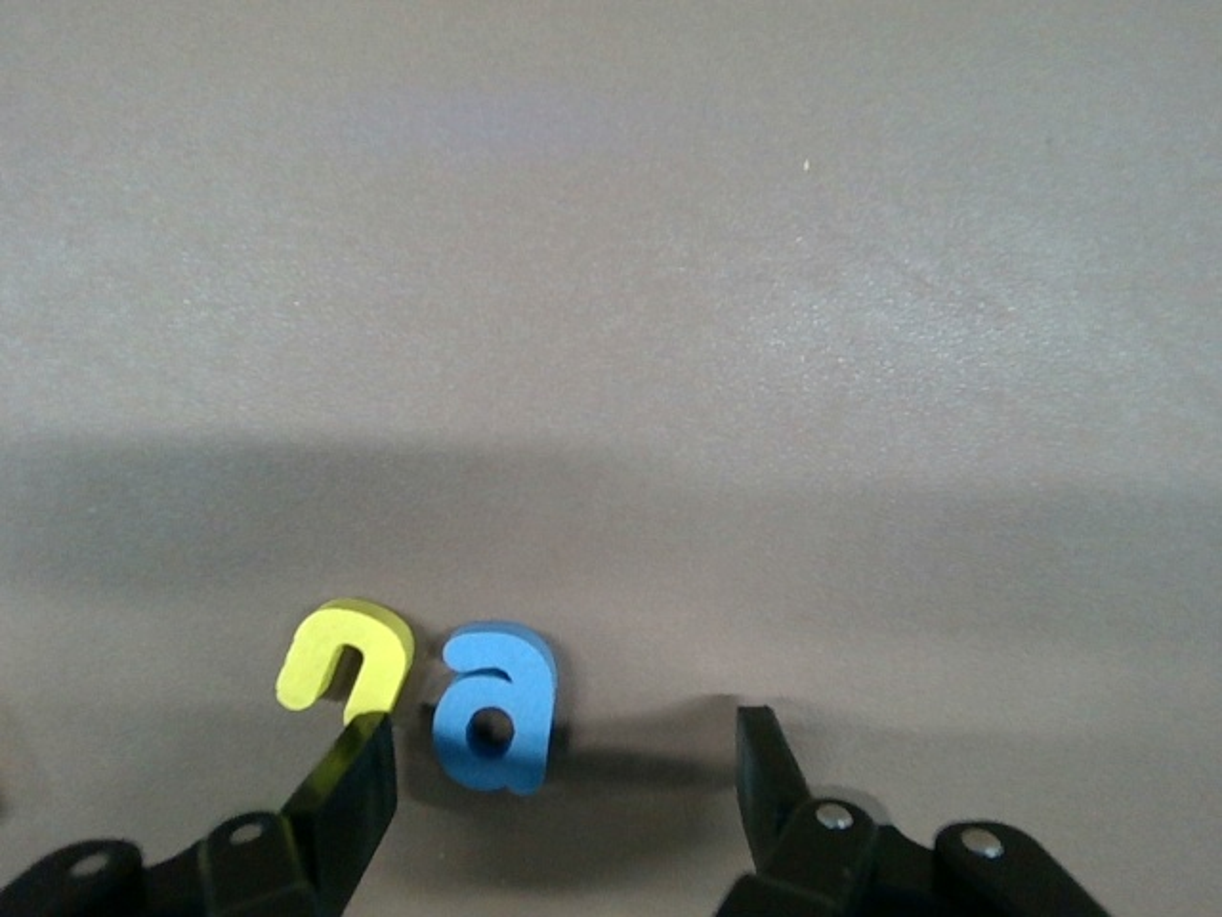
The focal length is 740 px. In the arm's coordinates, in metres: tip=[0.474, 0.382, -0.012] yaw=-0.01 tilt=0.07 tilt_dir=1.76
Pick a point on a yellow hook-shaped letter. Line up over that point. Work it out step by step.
Yellow hook-shaped letter: at (363, 625)
Spot straight below the gripper: (566, 730)
Offset right in the picture ≈ -0.039 m
Offset up in the picture ≈ 0.029 m
Picture right, in the arm's axes = (cos(yaw), sin(yaw)) = (cos(-0.01), sin(-0.01)) = (1.000, -0.010)
Picture up, in the arm's axes = (-sin(yaw), cos(yaw)) = (0.010, 1.000)
Move = offset right × picture right + offset up × picture up = -0.039 × (1.000, -0.010) + 0.029 × (0.010, 1.000) = (-0.039, 0.029) m
Target = tip + move = (0.474, 0.382) + (-0.039, 0.029) = (0.435, 0.411) m
Distance to move = √((-0.039)² + 0.029²) = 0.049 m
Lined up already (within 0.02 m)? 0.049 ≥ 0.02, so no
